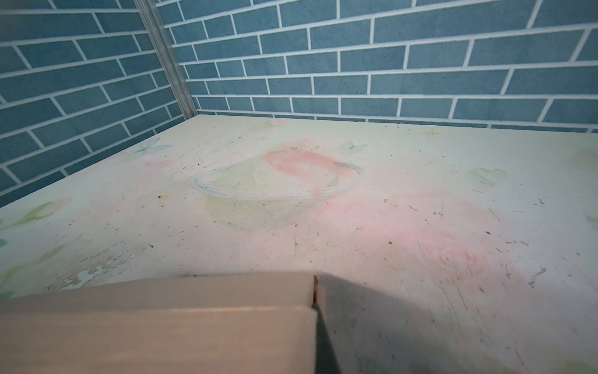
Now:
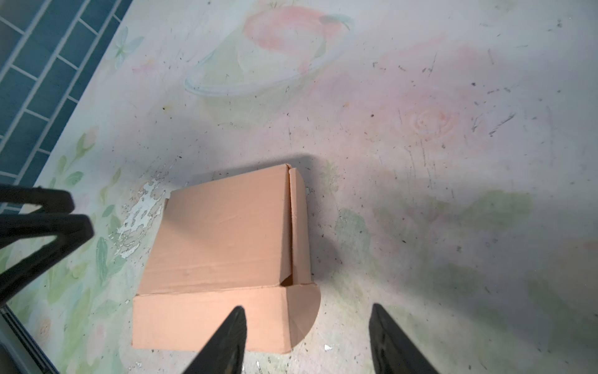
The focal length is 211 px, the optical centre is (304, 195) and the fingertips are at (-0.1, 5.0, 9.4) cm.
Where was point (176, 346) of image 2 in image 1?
out of view
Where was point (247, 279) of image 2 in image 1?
out of view
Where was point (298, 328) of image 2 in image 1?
out of view
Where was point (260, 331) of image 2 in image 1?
out of view
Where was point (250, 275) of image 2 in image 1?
out of view
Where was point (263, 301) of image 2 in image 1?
out of view
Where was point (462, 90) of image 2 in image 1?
[479, 236]
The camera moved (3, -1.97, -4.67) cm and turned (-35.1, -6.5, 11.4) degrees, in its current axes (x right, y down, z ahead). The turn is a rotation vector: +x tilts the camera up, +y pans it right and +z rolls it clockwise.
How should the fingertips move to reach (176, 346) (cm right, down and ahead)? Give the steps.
In image 1: out of view, so can't triangulate
Estimated depth ≈ 16.7 cm
Right of the camera ≈ -10.2 cm
Down from the camera ≈ 11.2 cm
From the fingertips = (right, down, depth) - fingertips = (-10.2, 11.2, 16.7) - (-0.1, 5.0, 9.4) = (-10.1, 6.2, 7.3) cm
Between the fingers? no
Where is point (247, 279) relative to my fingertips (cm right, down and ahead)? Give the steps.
In image 1: out of view, so can't triangulate
Estimated depth ≈ 15.7 cm
Right of the camera ≈ -4.2 cm
Down from the camera ≈ 5.8 cm
From the fingertips = (right, down, depth) - fingertips = (-4.2, 5.8, 15.7) - (-0.1, 5.0, 9.4) = (-4.1, 0.8, 6.3) cm
Between the fingers? no
